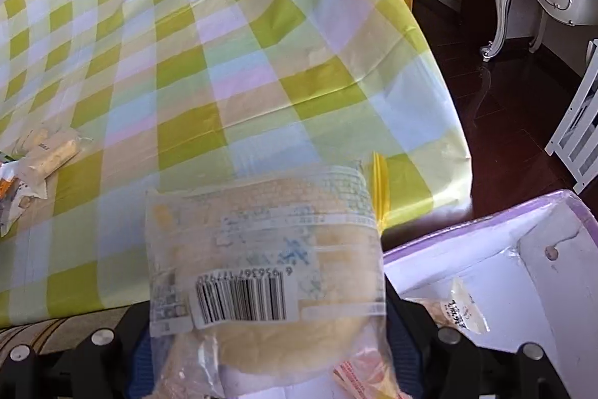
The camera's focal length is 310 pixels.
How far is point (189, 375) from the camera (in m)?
0.073
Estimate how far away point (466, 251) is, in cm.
22.5
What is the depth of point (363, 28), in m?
0.220
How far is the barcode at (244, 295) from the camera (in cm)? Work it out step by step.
True size ≈ 1.3 cm
Edges: (243, 270), (246, 321)
Size in pixels = √((246 - 243)² + (321 - 270)²) = 51 px
Depth = focal length · true size / size in pixels = 310 · 1.3 / 51 = 7.9 cm
